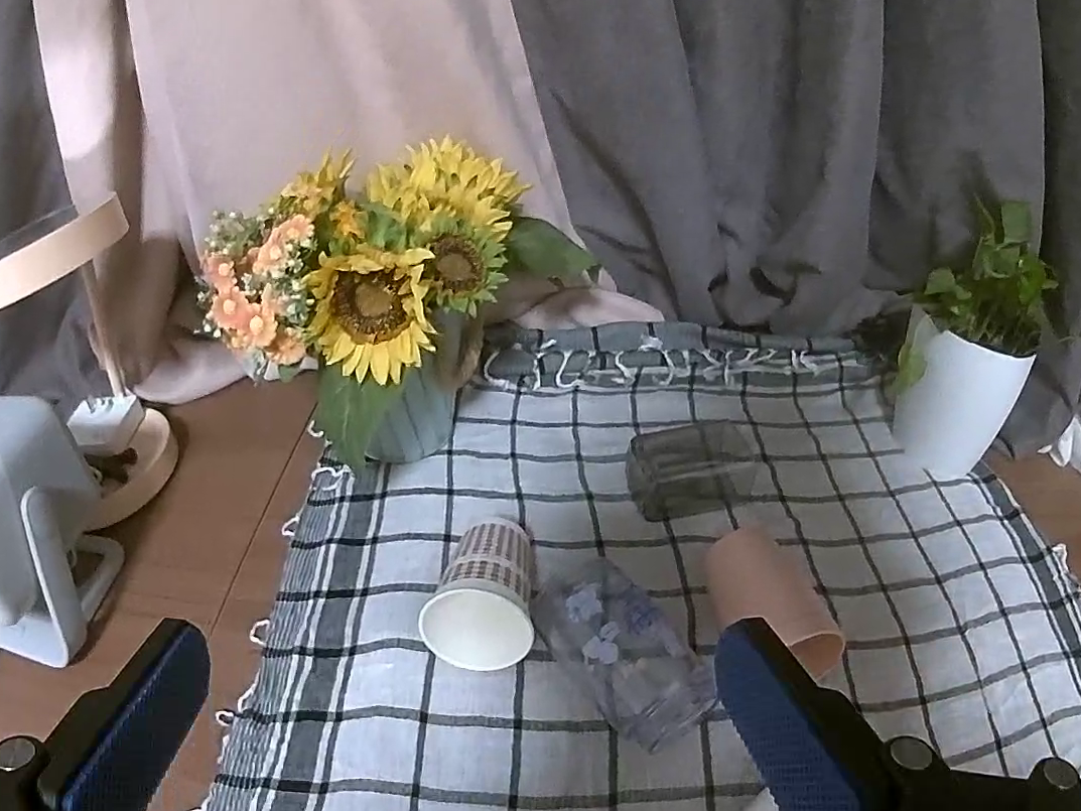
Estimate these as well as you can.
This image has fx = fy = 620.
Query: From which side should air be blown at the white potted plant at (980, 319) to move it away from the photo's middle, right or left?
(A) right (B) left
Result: B
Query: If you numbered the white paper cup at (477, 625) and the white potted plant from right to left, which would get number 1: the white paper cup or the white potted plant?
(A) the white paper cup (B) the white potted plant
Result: B
